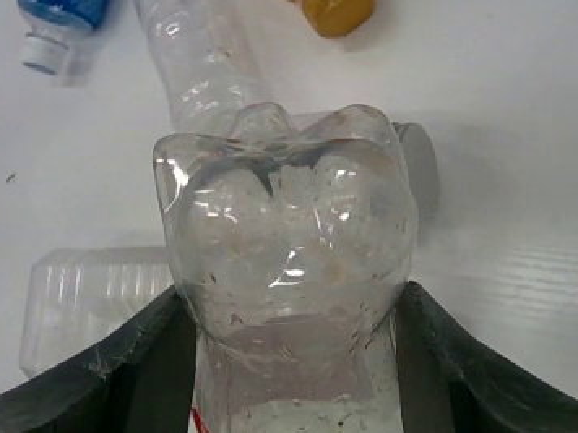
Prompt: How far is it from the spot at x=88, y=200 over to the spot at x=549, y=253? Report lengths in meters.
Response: 0.331 meters.

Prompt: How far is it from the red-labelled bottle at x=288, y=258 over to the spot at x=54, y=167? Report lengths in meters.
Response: 0.433 meters.

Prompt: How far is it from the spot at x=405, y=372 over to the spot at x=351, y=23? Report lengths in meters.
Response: 0.290 meters.

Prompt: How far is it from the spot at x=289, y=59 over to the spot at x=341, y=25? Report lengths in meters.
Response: 0.047 meters.

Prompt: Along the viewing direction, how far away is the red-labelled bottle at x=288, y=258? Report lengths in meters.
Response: 0.125 meters.

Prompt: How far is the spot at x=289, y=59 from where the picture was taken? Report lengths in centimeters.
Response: 40.6 centimeters.

